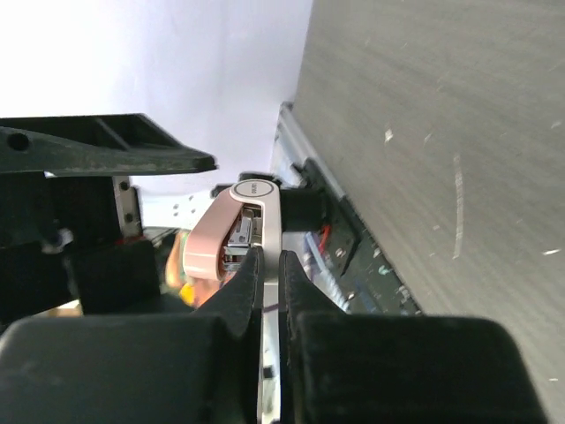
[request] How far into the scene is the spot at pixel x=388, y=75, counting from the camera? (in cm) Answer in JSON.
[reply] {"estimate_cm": 34.8}
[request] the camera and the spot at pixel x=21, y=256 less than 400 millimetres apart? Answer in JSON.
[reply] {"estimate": true}
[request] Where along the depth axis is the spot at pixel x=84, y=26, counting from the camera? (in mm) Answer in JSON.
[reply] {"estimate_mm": 554}
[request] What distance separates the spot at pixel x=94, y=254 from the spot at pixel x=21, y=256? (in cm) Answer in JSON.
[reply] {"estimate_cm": 3.5}
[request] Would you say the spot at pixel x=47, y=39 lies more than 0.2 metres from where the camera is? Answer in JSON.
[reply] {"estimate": true}
